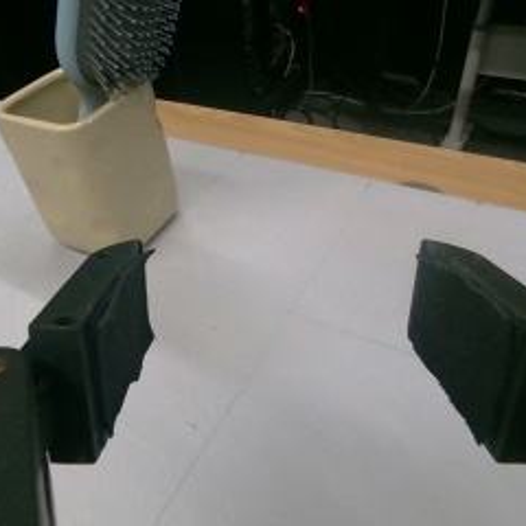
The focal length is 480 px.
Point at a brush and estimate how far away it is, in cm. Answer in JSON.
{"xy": [112, 31], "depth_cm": 25.4}
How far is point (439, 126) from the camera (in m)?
1.689
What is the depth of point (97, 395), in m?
0.076
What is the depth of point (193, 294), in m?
0.307
